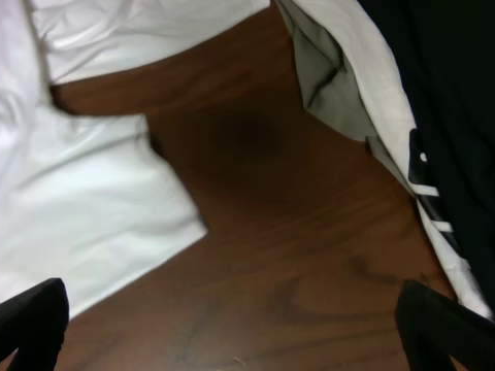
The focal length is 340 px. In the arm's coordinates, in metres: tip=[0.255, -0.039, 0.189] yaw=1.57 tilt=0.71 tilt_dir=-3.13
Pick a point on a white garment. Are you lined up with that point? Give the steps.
White garment: pixel (339, 14)
Going straight down, the gripper lands at: (232, 290)
Error right in the image ≈ 0.096 m
Error up in the image ≈ 0.239 m
Image right, in the arm's axes = (cos(yaw), sin(yaw)) = (cos(1.57), sin(1.57)) = (0.001, 1.000)
Image up, in the arm's axes = (-sin(yaw), cos(yaw)) = (-1.000, 0.001)
Move = error right × image right + error up × image up = 0.096 × (0.001, 1.000) + 0.239 × (-1.000, 0.001) = (-0.239, 0.096) m
New position = tip + move = (0.255, -0.039) + (-0.239, 0.096) = (0.016, 0.057) m
Length of the move = √((-0.239)² + 0.096²) = 0.258 m
Lined up (within 0.02 m)? 0.258 ≥ 0.02, so no
